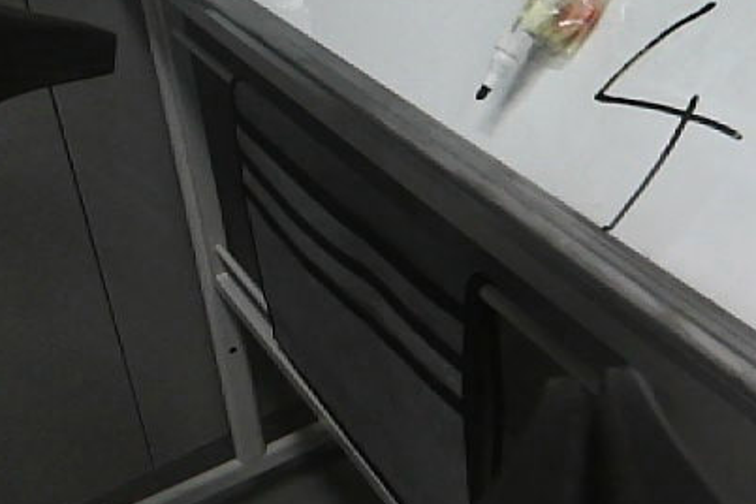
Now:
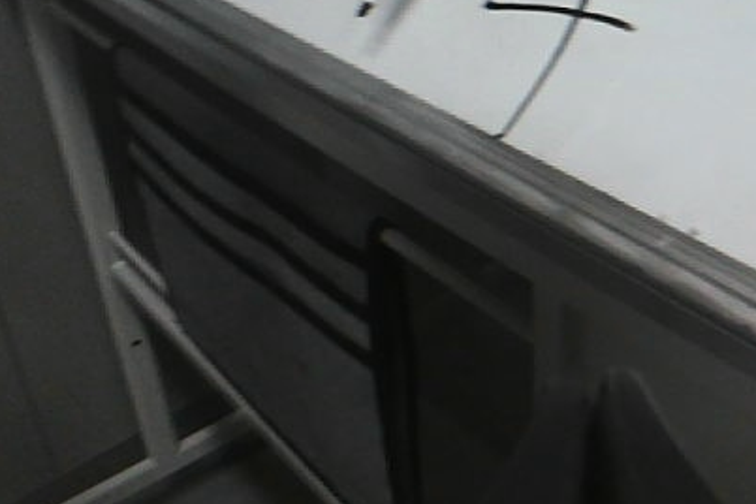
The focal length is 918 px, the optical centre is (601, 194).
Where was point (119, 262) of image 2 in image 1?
[223, 274]
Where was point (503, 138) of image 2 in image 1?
[610, 231]
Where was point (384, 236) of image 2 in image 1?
[482, 291]
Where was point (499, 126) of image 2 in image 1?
[607, 219]
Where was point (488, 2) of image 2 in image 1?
[599, 94]
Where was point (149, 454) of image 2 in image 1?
[238, 454]
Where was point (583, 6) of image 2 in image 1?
[691, 109]
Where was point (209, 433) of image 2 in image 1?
[294, 439]
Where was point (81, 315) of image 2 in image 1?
[184, 319]
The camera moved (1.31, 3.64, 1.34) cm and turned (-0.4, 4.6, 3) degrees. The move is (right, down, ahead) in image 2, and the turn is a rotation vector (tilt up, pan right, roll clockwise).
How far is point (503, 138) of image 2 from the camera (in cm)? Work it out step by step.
Match in image 1: (610, 231)
Lens distortion: small
With the camera's turn undone = (610, 231) rotated by (0.4, -4.6, -3) degrees = (538, 226)
Parallax in y = 226 - 138 = 88 px
Pixels from centre = 226 - 194 = 32 px
Depth = (focal length * move down - pixels from centre * move ahead) / parallax = (918 * 3.64 - 32 * 1.34) / 88 = (3341.52 - 42.88) / 88 = 3298.64 / 88 = 37.5 cm
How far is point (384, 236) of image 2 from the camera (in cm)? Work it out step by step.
Match in image 1: (482, 291)
Lens distortion: small
With the camera's turn undone = (482, 291) rotated by (0.4, -4.6, -3) degrees = (411, 294)
Parallax in y = 294 - 236 = 58 px
Pixels from centre = 294 - 194 = 100 px
Depth = (focal length * move down - pixels from centre * move ahead) / parallax = (918 * 3.64 - 100 * 1.34) / 58 = (3341.52 - 134) / 58 = 3207.52 / 58 = 55.3 cm
